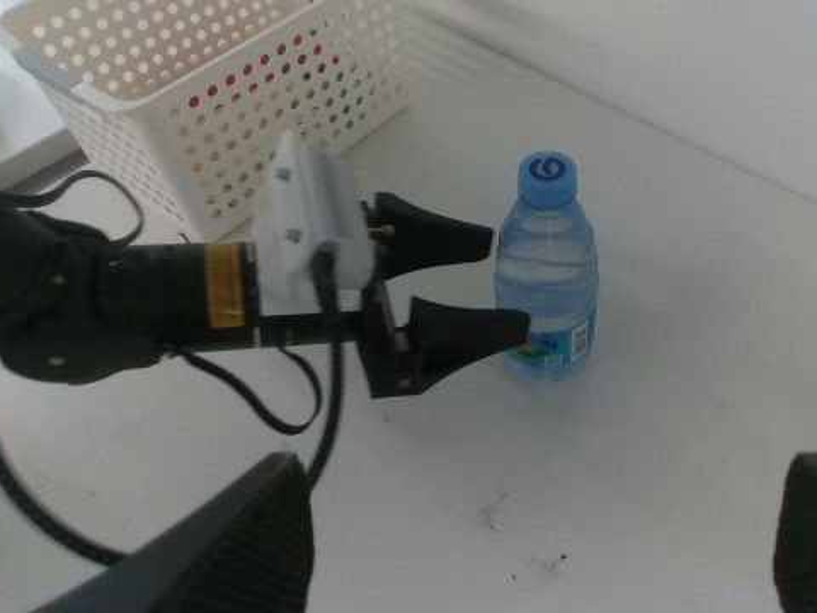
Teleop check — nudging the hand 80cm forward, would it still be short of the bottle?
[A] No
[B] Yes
[A] No
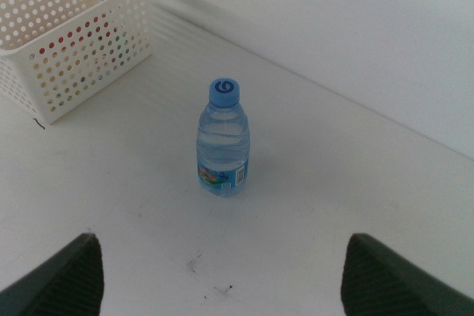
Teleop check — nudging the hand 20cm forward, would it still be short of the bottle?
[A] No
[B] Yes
[B] Yes
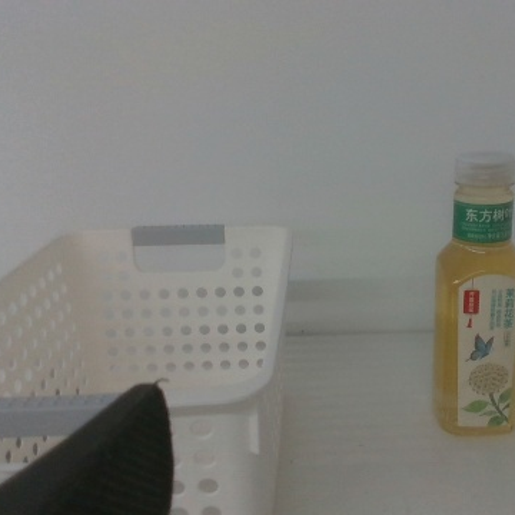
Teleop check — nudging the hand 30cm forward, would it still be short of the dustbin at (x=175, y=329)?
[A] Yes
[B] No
[A] Yes
